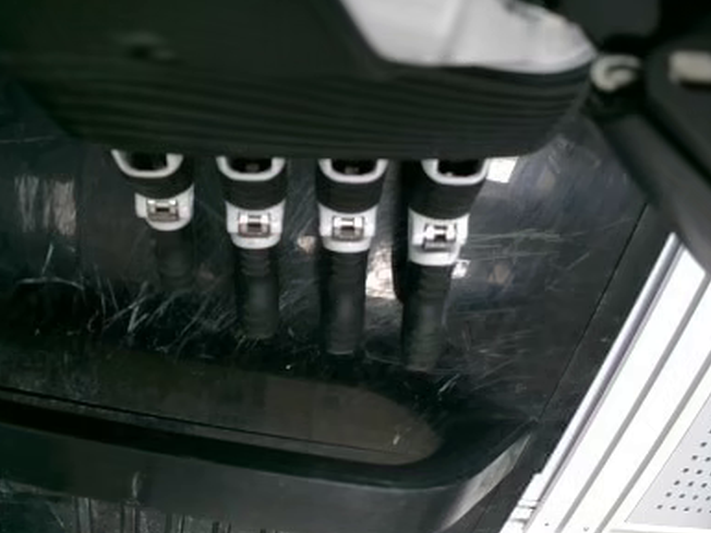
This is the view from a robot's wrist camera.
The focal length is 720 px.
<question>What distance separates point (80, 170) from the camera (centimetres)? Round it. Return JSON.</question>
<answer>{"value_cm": 16}</answer>
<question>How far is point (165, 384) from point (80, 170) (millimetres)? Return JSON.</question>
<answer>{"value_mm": 67}</answer>
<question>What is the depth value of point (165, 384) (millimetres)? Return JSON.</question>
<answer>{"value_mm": 197}</answer>
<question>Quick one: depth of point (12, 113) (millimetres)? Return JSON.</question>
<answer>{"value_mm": 155}</answer>
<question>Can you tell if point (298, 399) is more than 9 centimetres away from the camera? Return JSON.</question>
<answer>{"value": true}</answer>
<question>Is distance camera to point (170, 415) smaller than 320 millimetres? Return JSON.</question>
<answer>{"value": true}</answer>
